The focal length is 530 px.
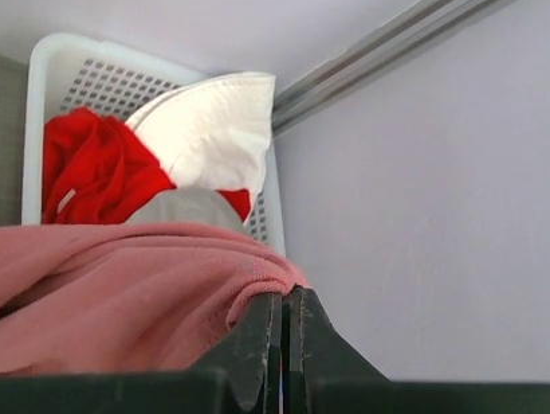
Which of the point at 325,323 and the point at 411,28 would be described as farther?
the point at 411,28

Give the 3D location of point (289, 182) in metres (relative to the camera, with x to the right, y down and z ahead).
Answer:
(0.017, -0.029, 0.620)

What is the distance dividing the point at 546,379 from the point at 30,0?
517 mm

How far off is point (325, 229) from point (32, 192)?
11.08 inches

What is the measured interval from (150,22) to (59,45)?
8.3cm

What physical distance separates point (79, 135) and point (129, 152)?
5.5 centimetres

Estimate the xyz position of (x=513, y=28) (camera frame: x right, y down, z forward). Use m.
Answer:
(0.197, -0.147, 0.430)

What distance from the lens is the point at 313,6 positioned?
0.483 m

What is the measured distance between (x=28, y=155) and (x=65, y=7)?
145 mm

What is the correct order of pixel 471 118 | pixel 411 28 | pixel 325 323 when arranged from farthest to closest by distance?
pixel 411 28
pixel 471 118
pixel 325 323

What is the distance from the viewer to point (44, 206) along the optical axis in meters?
0.465

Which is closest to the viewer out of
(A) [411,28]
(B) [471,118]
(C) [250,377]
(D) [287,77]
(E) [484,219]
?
(C) [250,377]

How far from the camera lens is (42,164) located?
0.453 metres

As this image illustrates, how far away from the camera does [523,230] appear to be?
39.1 cm

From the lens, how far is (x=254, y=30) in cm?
51.4

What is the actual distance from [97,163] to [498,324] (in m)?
0.370

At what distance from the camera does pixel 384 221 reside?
497mm

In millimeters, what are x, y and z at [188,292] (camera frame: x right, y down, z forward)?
(-25, 25, 151)

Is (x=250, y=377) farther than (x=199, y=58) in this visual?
No

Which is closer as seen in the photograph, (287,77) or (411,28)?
(411,28)

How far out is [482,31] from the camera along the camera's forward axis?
1.485ft

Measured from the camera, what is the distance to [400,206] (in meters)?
0.486

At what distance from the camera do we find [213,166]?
589mm
